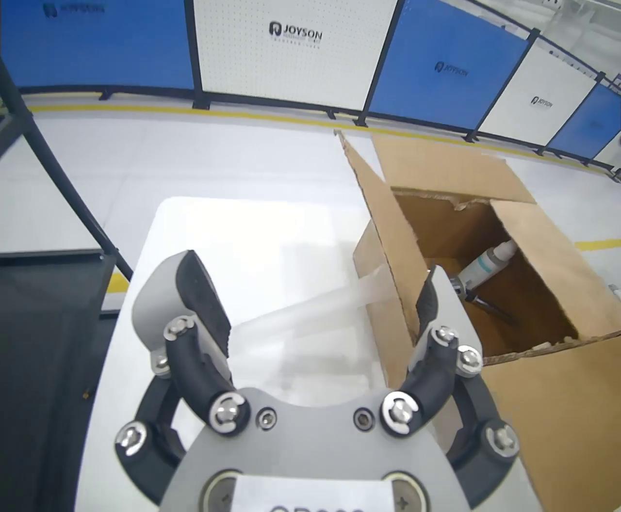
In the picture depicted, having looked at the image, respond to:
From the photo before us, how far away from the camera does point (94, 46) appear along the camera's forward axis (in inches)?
56.21

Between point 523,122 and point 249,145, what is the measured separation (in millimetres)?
3193

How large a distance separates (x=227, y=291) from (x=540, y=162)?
4127 millimetres

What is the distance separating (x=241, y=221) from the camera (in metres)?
0.442

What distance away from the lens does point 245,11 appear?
4.892 feet

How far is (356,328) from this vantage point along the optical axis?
0.357 meters

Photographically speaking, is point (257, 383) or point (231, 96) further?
point (231, 96)

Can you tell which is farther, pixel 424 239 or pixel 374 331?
pixel 424 239

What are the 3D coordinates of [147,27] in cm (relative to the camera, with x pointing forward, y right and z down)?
(143.6, -116.6, -157.6)

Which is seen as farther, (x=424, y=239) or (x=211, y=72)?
(x=211, y=72)

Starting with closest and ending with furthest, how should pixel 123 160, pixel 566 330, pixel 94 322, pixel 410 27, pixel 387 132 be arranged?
1. pixel 566 330
2. pixel 94 322
3. pixel 123 160
4. pixel 410 27
5. pixel 387 132

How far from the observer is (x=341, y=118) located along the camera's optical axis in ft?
7.365

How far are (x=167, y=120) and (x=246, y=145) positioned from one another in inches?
25.80

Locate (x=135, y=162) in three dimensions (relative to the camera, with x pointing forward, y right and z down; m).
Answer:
(1.328, -1.082, -0.563)

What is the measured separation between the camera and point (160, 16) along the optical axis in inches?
55.57

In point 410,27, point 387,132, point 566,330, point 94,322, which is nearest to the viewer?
point 566,330

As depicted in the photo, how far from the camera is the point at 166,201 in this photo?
0.432 metres

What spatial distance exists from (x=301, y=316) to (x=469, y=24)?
2.771 m

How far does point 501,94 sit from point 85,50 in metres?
3.674

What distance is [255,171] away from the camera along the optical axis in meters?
1.487

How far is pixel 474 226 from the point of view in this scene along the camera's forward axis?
0.402m

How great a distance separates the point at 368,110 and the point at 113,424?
2.638 metres

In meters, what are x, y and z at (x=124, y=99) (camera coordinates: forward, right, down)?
(1.726, -1.532, -1.250)
